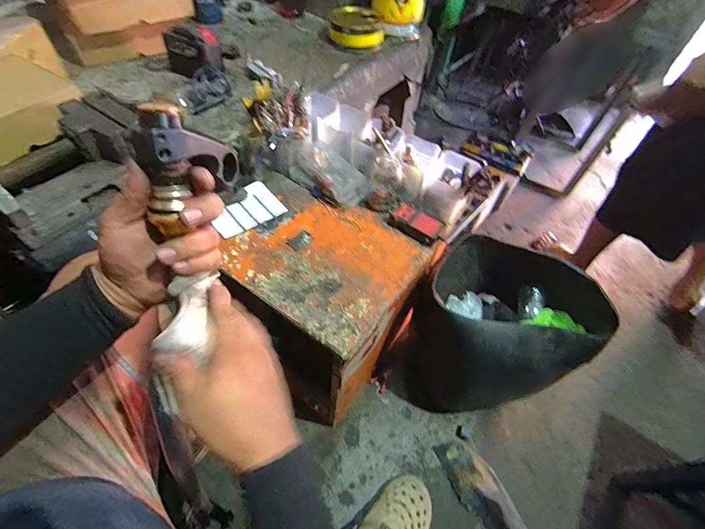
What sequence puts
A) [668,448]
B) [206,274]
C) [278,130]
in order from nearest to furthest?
1. [206,274]
2. [278,130]
3. [668,448]

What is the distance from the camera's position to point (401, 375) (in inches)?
38.97

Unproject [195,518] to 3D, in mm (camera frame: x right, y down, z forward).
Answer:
(-235, 380, 526)

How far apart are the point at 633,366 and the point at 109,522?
53.92 inches

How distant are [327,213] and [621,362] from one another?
3.553 feet

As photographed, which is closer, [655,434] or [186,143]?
[186,143]

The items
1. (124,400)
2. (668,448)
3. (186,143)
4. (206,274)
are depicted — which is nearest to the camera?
(186,143)

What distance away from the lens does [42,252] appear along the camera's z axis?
21.49 inches

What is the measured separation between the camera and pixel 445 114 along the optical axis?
195.5cm

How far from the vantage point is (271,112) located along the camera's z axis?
723mm

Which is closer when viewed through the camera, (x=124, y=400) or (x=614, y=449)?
(x=124, y=400)

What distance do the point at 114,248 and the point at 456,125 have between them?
1.898 metres

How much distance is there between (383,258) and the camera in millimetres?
670

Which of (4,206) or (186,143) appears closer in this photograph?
(186,143)

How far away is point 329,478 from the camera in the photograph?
0.860 meters

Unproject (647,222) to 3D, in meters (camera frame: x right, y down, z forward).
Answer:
(0.798, -0.115, 0.947)

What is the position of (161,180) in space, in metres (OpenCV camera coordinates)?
(-0.160, -0.071, 0.295)

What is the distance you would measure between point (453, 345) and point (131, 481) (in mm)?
731

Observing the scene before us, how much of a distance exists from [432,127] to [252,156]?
4.517ft

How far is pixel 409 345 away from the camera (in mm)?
998

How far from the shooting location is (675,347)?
111.0 cm

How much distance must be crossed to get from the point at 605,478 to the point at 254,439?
1010 millimetres

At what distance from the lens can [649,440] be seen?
987 millimetres
